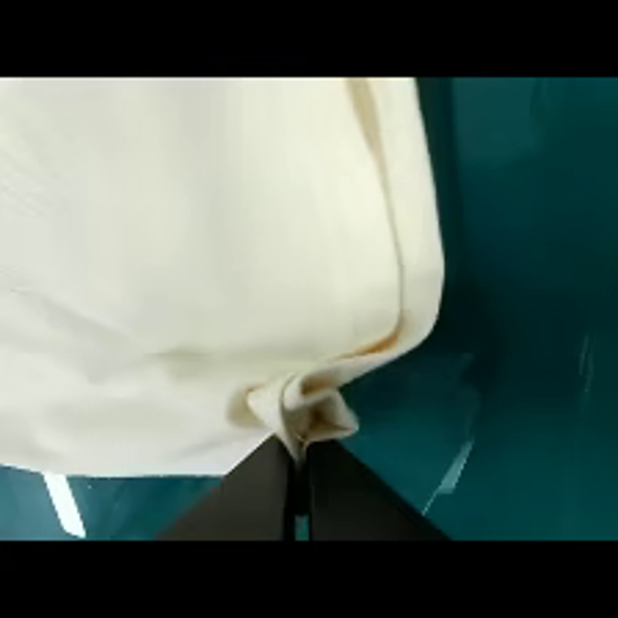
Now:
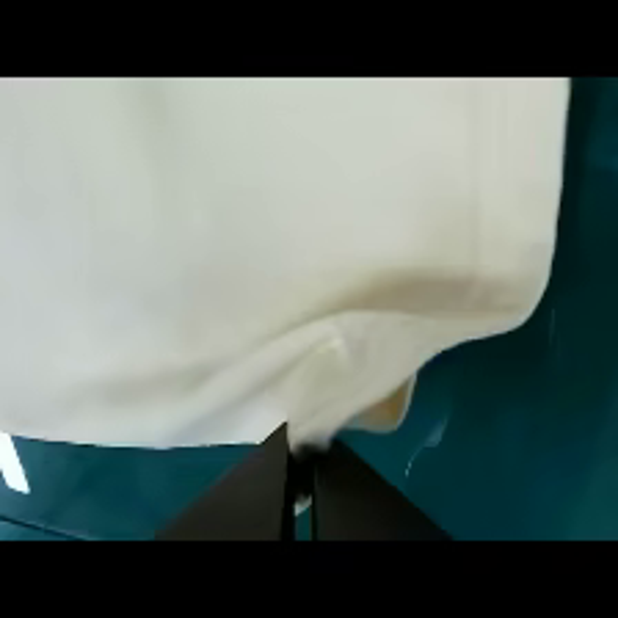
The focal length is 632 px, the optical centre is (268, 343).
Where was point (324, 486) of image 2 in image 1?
on the gripper
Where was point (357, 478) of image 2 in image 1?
on the gripper
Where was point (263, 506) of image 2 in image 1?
on the gripper
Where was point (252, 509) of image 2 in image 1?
on the gripper
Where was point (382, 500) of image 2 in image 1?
on the gripper
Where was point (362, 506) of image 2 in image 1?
on the gripper
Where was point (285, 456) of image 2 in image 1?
on the gripper
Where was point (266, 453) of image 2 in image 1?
on the gripper
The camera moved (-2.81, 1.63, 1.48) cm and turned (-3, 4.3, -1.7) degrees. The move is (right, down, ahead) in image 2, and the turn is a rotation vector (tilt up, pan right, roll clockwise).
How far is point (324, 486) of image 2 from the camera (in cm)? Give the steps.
In image 1: it moves with the camera, so can't triangulate
Estimated depth ≈ 12.6 cm
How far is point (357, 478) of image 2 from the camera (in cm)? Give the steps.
In image 1: it moves with the camera, so can't triangulate
Estimated depth ≈ 12.8 cm
